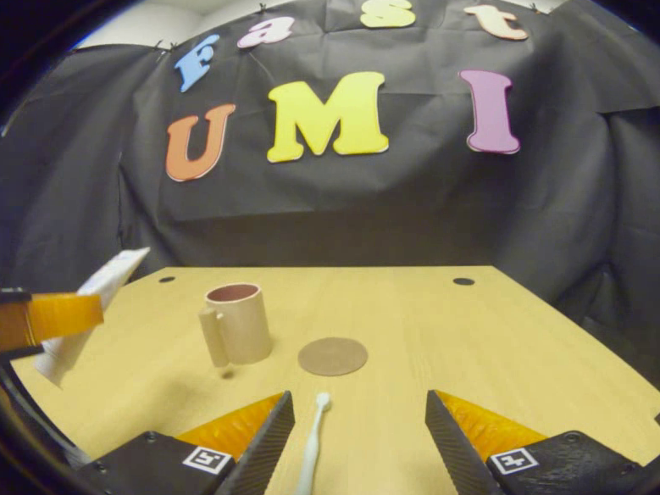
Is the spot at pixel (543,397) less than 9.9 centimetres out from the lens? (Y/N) N
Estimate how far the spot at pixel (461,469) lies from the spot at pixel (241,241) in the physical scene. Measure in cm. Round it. 84 centimetres
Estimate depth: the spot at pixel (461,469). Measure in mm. 60 millimetres
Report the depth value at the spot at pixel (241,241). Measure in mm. 827 millimetres
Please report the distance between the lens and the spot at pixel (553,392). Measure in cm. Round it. 18 centimetres
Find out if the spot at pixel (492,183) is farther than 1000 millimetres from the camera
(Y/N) N
